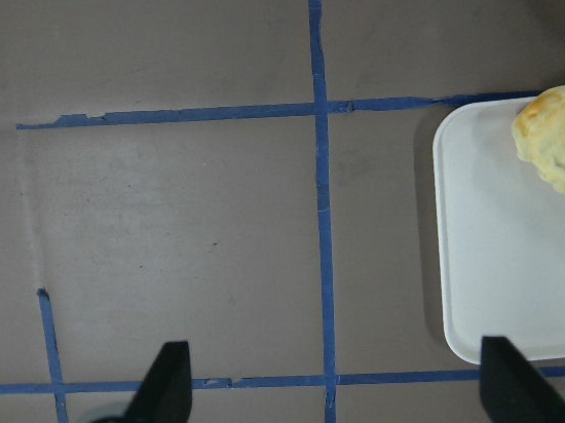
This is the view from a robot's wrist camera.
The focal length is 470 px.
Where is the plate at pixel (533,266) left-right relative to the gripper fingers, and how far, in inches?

7.3 in to the right

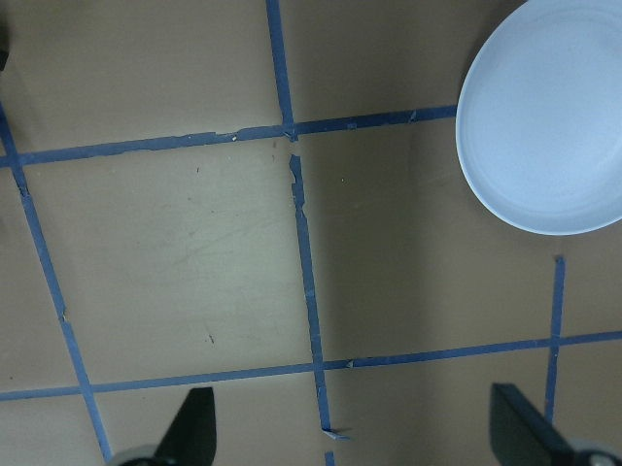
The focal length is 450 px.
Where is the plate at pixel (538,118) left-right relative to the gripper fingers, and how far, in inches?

7.1 in to the right

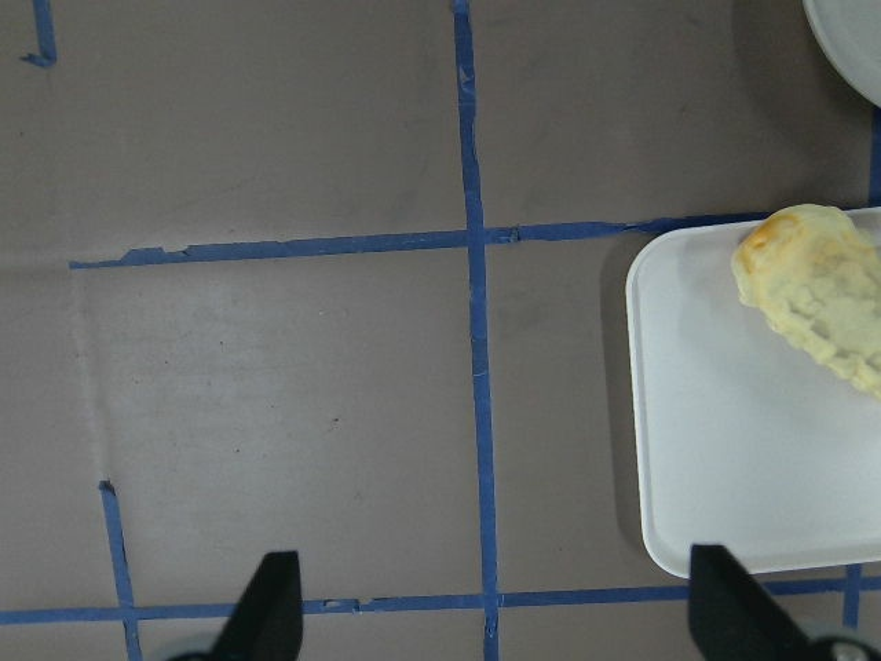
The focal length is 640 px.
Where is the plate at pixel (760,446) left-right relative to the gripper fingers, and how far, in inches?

7.3 in to the right

